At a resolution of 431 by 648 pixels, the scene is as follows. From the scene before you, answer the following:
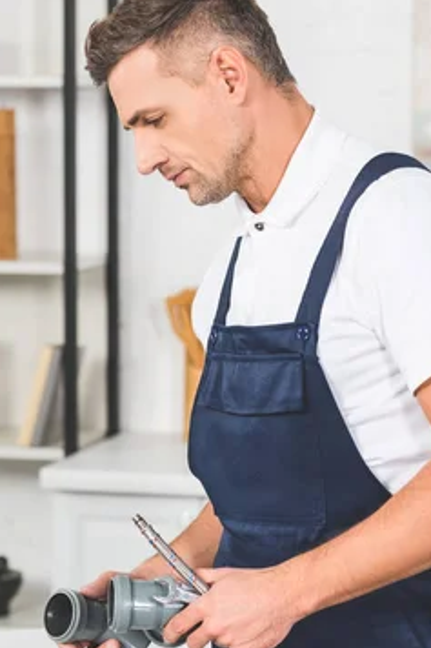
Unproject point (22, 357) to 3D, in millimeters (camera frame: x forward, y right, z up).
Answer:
(4202, -516, -90)

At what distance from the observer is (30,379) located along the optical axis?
4193 millimetres

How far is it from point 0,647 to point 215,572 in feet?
2.07

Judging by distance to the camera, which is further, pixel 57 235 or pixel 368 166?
pixel 57 235

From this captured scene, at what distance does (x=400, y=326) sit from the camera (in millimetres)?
1772

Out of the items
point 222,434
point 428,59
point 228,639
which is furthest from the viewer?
point 428,59

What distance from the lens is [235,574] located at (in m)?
1.70

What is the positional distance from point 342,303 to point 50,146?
236 cm

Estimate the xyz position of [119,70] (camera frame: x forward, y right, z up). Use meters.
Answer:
(1.97, -0.12, 0.32)

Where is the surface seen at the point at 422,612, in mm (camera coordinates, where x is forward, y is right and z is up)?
(1925, 254, -353)

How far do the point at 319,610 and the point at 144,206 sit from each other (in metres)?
2.38

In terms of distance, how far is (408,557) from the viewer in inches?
66.5

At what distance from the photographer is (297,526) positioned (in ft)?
6.38

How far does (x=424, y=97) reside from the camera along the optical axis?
3.88 m

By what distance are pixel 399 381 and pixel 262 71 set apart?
0.42m

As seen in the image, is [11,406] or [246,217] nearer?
[246,217]

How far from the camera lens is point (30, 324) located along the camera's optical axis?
165 inches

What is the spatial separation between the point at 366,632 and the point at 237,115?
2.15 feet

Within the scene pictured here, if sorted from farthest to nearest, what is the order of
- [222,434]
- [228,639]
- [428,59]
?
[428,59]
[222,434]
[228,639]

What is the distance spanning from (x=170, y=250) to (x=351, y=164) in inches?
82.8

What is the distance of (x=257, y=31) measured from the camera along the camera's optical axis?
1.96 metres

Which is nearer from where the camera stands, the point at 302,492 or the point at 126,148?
the point at 302,492

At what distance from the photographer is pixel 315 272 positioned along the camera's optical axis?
1.90 meters
